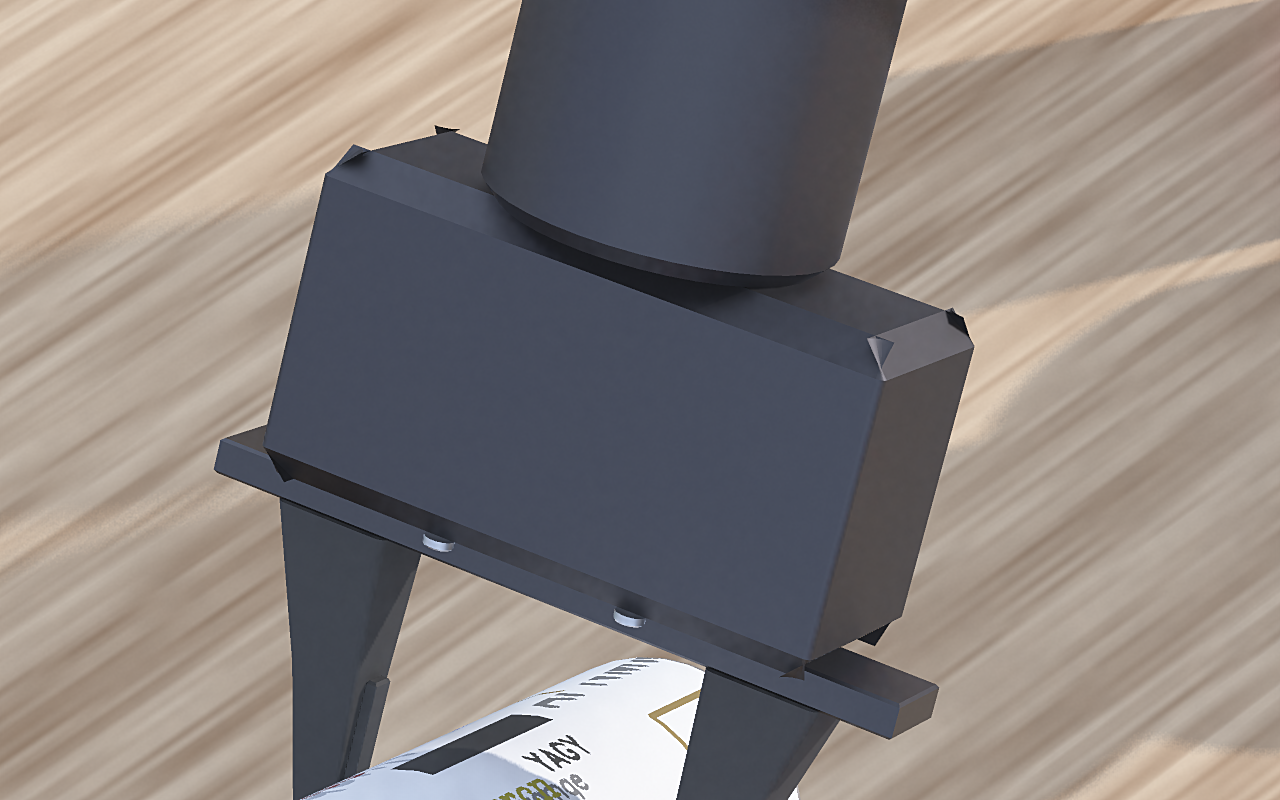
The z-distance from the camera to the spot at (439, 234) is 32.9 inches.
The range offset of the spot at (969, 441) beyond the spot at (421, 257) is 11.8 inches.
Comparing how far the spot at (901, 8) and the spot at (504, 595) are from the camera, the nearer is the spot at (901, 8).
Comparing how far the spot at (267, 444) and the spot at (1046, 208) are from the camera, the farther is the spot at (1046, 208).
The direct distance between the spot at (421, 257) and the spot at (439, 234) works out to 0.2 inches.
The spot at (901, 8) and the spot at (1046, 208) sit about 13.8 inches from each other.
As the crow flies, the spot at (267, 444) to the spot at (969, 441) is 12.2 inches.
